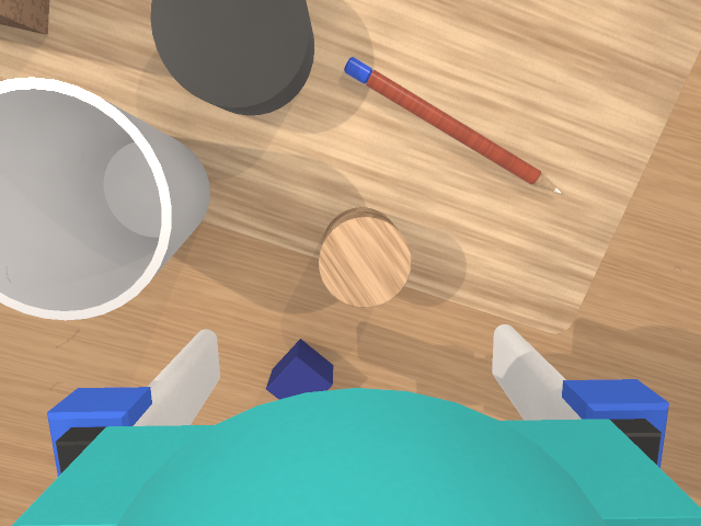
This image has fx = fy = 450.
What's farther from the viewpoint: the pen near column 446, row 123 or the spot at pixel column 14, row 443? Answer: the spot at pixel column 14, row 443
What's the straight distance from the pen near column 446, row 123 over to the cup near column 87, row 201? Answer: 16 cm
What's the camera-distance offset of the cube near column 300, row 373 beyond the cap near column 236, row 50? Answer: 4 cm
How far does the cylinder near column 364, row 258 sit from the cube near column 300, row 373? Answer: 7 cm
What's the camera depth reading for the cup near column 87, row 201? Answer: 19 cm
